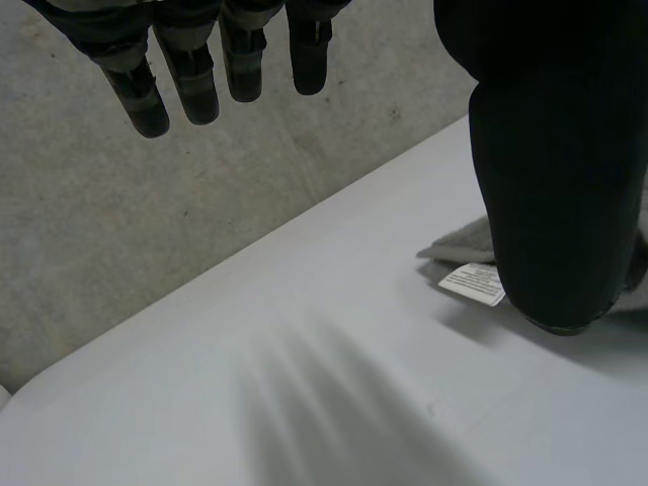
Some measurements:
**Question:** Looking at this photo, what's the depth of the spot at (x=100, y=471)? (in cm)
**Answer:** 32.5

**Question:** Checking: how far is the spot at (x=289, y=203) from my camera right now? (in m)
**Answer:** 0.709

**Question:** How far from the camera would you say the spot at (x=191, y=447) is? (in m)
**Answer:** 0.300

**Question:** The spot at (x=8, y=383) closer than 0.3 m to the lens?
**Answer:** No.

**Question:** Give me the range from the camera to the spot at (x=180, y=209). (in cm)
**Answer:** 64.2

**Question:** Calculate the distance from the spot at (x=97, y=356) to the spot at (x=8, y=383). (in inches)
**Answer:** 6.7

